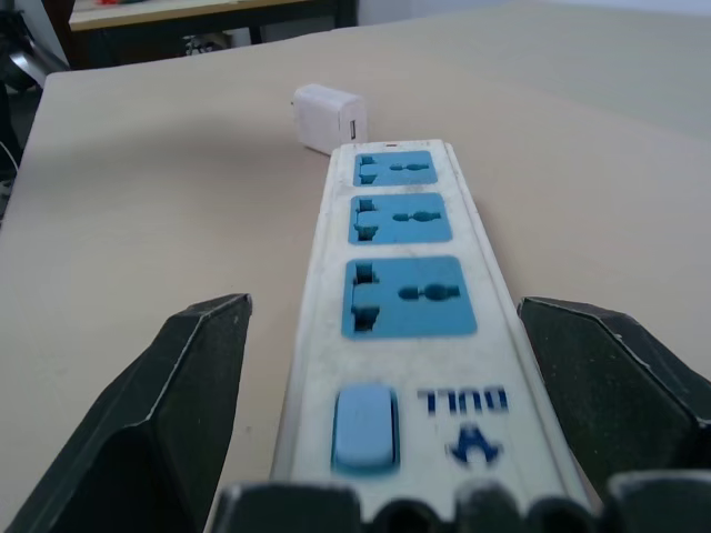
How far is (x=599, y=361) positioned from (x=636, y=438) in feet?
0.04

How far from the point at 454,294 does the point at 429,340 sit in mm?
20

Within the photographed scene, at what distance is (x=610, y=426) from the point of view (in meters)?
0.07

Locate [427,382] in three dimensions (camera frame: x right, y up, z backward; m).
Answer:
(0.015, -0.022, -0.084)

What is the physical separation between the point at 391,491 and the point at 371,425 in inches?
0.45

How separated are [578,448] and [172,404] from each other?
0.07m

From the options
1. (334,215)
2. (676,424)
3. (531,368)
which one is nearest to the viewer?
(676,424)

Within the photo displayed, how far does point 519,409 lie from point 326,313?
0.05 meters

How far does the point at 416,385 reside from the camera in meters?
0.08

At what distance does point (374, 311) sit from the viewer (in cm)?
10.3

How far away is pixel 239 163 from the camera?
28.6 centimetres

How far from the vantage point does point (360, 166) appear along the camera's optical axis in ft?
0.57

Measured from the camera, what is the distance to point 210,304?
87mm

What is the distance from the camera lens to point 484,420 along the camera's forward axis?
0.08m

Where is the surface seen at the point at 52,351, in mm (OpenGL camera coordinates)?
(-110, -32, -160)

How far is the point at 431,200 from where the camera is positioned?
0.15 m

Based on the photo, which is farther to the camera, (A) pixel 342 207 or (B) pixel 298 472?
(A) pixel 342 207

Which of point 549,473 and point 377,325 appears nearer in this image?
point 549,473

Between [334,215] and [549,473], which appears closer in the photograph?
[549,473]

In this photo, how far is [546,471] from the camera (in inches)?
2.75

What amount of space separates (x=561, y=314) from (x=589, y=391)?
0.01 meters

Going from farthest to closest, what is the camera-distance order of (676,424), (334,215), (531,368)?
(334,215), (531,368), (676,424)

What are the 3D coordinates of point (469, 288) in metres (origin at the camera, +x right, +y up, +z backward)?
(0.029, -0.005, -0.107)
